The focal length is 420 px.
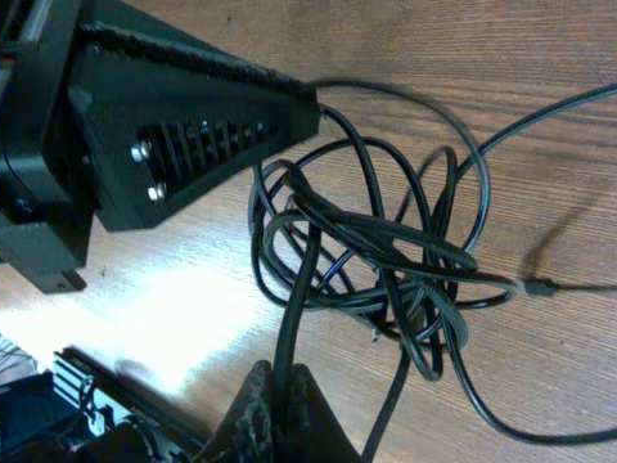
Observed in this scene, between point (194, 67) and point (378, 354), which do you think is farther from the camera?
point (378, 354)

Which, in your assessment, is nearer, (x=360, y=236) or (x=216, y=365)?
(x=360, y=236)

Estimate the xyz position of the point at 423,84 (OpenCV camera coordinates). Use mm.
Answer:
(72, -93, 268)

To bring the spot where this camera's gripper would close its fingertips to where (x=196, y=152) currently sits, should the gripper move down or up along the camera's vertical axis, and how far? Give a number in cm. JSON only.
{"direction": "up", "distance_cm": 6.2}

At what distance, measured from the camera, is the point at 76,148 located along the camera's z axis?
0.116m

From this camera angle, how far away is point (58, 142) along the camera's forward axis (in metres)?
0.106

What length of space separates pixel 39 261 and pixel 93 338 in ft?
1.510

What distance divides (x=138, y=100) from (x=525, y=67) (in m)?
0.216

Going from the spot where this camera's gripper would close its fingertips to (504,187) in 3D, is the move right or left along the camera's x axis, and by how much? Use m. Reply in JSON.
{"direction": "right", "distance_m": 0.121}

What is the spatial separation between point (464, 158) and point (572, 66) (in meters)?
0.071

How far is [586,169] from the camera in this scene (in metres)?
0.231

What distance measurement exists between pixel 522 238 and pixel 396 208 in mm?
78

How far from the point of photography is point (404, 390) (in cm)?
30.5

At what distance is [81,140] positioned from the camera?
4.59 inches

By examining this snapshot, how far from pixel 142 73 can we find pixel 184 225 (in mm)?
290

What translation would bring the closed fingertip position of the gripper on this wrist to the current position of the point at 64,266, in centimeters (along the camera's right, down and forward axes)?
(-7.3, -2.3, 3.6)

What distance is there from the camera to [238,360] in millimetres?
388

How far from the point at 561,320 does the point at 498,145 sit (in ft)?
0.352

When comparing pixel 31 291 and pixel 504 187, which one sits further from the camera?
pixel 31 291

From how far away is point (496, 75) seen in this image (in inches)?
9.69

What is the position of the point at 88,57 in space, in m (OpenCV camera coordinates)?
(-0.066, -0.052, 0.120)

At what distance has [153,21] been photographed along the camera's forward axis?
0.136 m

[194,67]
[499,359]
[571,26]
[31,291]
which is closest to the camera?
[194,67]

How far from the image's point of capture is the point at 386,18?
10.78 inches

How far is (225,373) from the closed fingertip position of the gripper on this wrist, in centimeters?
33.1

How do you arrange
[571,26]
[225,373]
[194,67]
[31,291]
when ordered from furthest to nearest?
[31,291], [225,373], [571,26], [194,67]

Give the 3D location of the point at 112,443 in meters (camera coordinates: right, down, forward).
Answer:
(-0.201, 0.217, 0.414)
